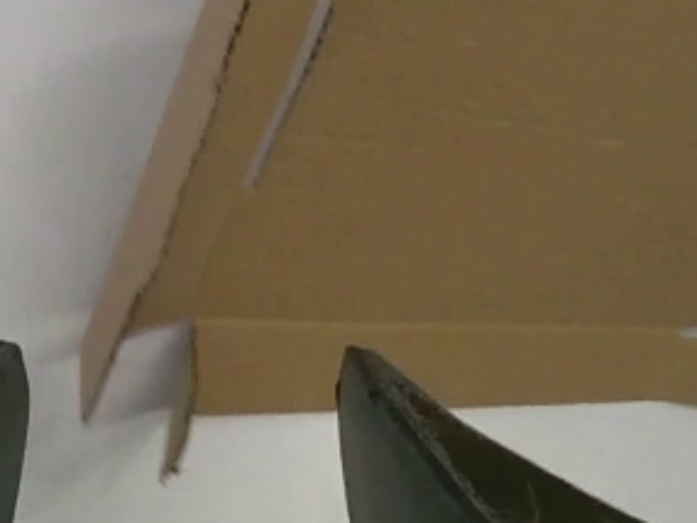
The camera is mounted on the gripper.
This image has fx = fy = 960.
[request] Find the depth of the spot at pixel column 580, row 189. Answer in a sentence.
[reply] As far as I can tell, the spot at pixel column 580, row 189 is 29.1 centimetres from the camera.
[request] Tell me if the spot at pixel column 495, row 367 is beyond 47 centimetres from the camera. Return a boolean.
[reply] False
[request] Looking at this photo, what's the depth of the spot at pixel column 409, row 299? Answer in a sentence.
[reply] The distance between the camera and the spot at pixel column 409, row 299 comes out to 28.5 centimetres.
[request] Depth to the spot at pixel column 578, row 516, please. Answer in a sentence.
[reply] From where the picture was taken, the spot at pixel column 578, row 516 is about 8.5 centimetres away.
